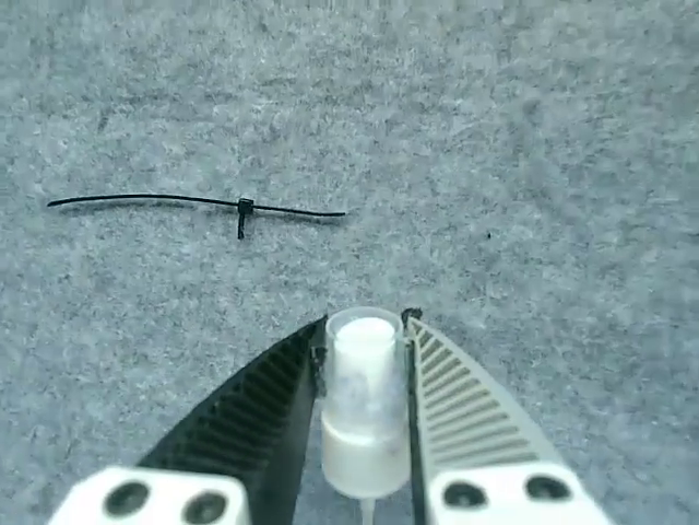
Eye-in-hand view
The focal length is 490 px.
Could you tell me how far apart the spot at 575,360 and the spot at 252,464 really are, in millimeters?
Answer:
116 millimeters
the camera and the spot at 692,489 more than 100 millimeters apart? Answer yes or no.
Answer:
yes
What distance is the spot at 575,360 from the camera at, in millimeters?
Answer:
159 millimeters
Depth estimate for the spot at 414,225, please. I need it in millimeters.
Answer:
163 millimeters
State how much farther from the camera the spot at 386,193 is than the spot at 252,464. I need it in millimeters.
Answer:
79 millimeters
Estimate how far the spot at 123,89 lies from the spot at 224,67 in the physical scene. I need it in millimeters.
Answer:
39 millimeters
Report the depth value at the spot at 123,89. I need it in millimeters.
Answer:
176 millimeters
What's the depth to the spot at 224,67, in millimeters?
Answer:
169 millimeters
